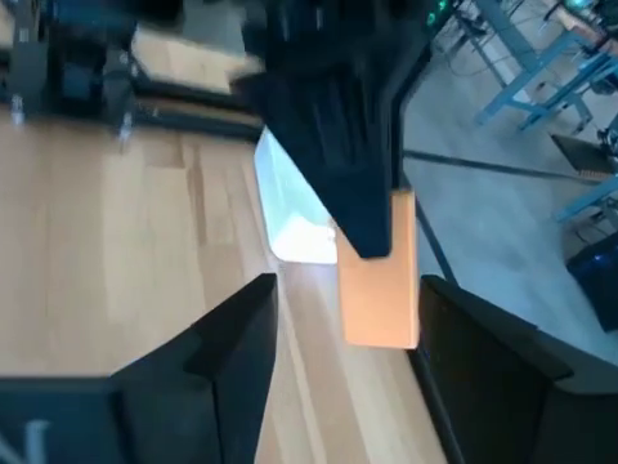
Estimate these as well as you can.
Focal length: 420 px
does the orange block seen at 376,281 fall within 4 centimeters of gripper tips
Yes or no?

No.

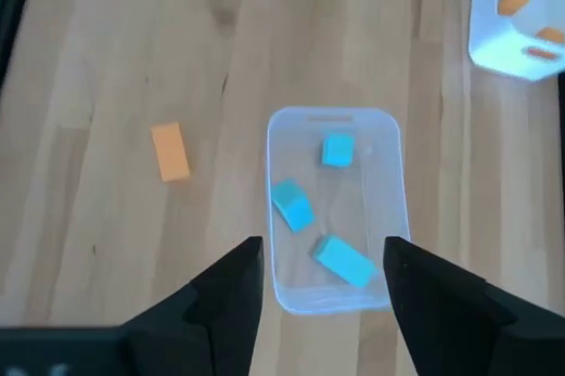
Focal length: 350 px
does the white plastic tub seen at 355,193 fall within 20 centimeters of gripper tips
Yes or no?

No.

